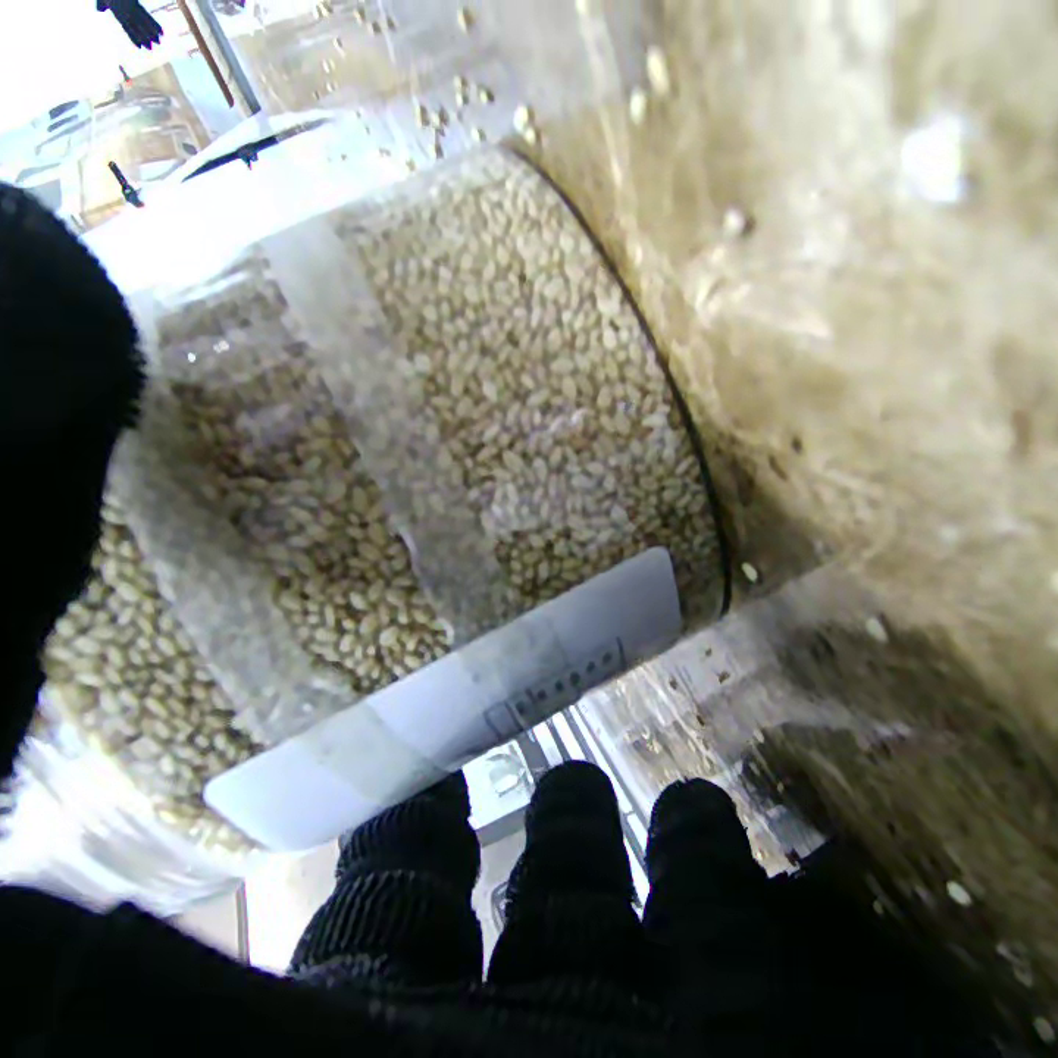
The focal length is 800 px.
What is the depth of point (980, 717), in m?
0.068
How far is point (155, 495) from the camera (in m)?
0.082
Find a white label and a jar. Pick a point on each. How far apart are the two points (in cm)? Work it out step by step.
White label: pixel (303, 791), depth ≈ 9.3 cm
Jar: pixel (415, 516), depth ≈ 8.8 cm
Difference across the image ≈ 3.5 cm
Depth difference = 9.3 - 8.8 = 0.5 cm
Total distance = √(difference across the image² + depth difference²) = √(3.5² + 0.5²) = 3.5 cm
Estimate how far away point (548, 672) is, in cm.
10.1
